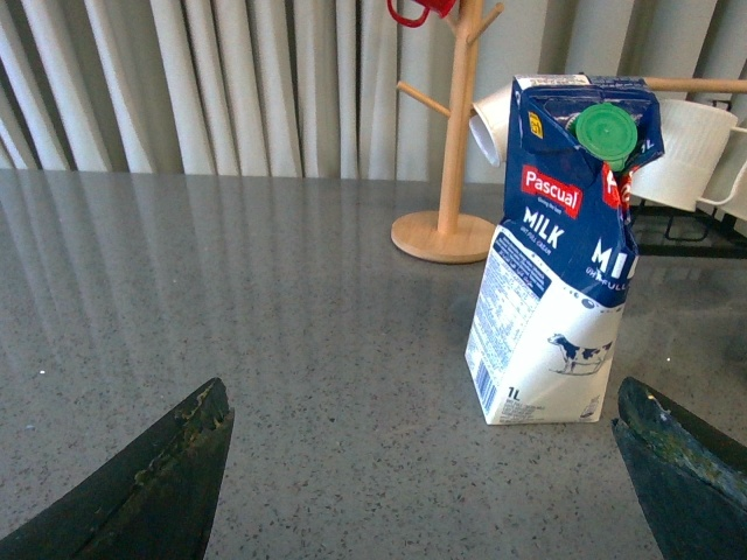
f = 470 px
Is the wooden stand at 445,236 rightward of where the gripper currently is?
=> yes
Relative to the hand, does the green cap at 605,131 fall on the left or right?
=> right
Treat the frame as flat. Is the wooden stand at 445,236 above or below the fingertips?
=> above
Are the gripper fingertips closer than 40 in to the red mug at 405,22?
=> yes
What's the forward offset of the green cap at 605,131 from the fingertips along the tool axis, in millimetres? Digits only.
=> 151
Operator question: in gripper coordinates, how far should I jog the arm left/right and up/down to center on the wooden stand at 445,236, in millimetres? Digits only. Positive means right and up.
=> 73, -145
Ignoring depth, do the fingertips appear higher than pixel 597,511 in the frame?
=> yes
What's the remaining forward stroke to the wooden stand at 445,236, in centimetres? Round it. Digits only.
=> 41
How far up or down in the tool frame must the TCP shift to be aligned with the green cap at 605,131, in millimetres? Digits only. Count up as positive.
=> 24
